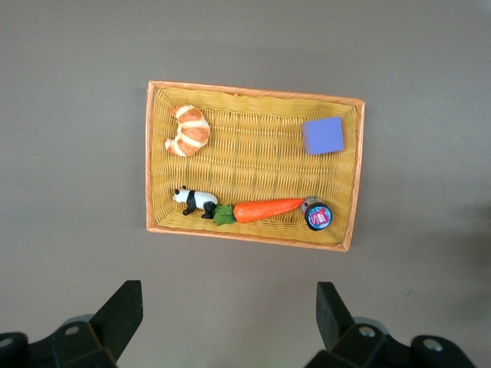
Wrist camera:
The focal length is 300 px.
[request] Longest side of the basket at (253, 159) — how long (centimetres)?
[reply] 39.9 cm.
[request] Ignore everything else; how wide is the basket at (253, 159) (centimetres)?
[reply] 28.0 cm.
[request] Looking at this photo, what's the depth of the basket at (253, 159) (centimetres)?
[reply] 61.0 cm.
